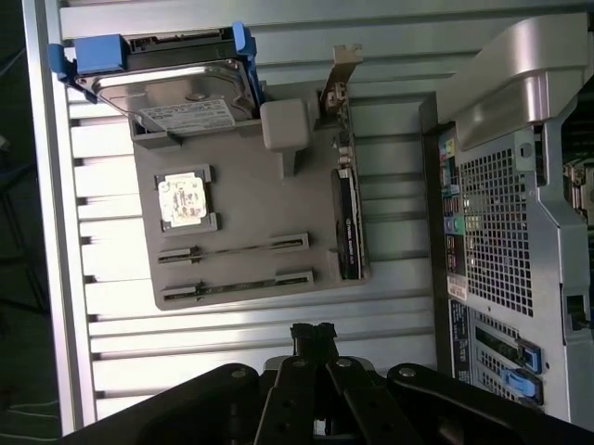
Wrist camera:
- How wide does the hand have to open to take the square silver processor chip at pixel (182, 197), in millimeters? Leave out the unit.
= 43
- Along the viewing direction, how far away is the square silver processor chip at pixel (182, 197), in millimeters? Leave out the unit.
= 346
